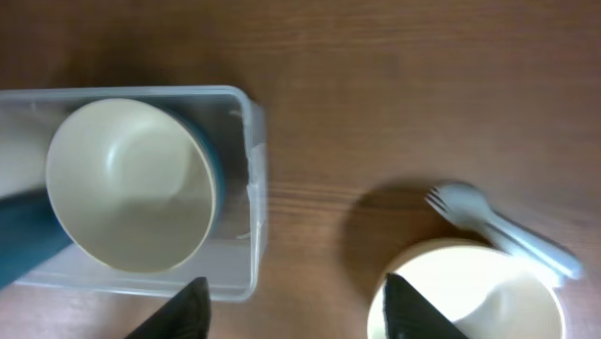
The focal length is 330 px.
Input: Can you tell how far the pale grey plastic fork at column 505, row 236 is from the camera? Roughly is fine.
Output: 35 cm.
Input: Is distance camera to the spot at pixel column 61, row 216 smaller than 60 cm? Reply YES or NO.
Output: YES.
Input: Say the depth of the spot at pixel column 565, row 52. Roughly is fine.
Output: 31 cm.
Input: Guess how far the spot at pixel column 495, row 55 is from the lens. Roughly is fine.
Output: 32 cm.
Input: In the actual world, the spot at pixel column 429, row 228 is how far from the pale grey plastic fork at column 505, row 236? Roughly is fine.
Output: 8 cm.
Input: Is the spot at pixel column 18, row 260 nearer than 70 cm to the camera or not? Reply YES or NO.
Output: YES.
Input: What's the distance from my viewpoint to the spot at pixel column 569, row 246? Roughly is fine.
Output: 34 cm.
